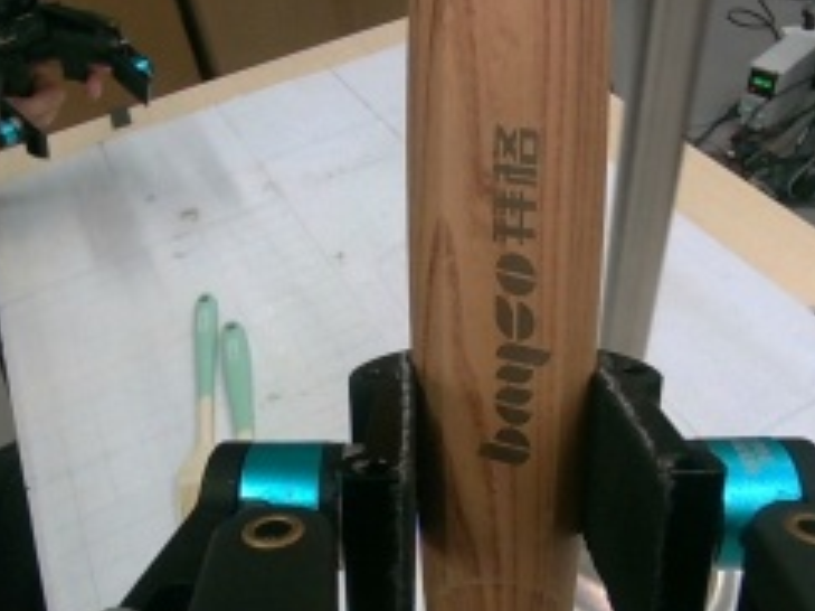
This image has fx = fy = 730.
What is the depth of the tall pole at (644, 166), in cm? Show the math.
Actual size: about 1.6 cm
Edges: (621, 163), (678, 172)
Size in the image = sqrt((678 - 621)^2 + (172 - 163)^2) = 58 px
Distance = focal length * actual size / size in the image = 730 * 1.6 / 58 = 20.1 cm
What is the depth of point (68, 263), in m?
0.61
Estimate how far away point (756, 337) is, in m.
0.48
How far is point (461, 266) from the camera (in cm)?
8.8
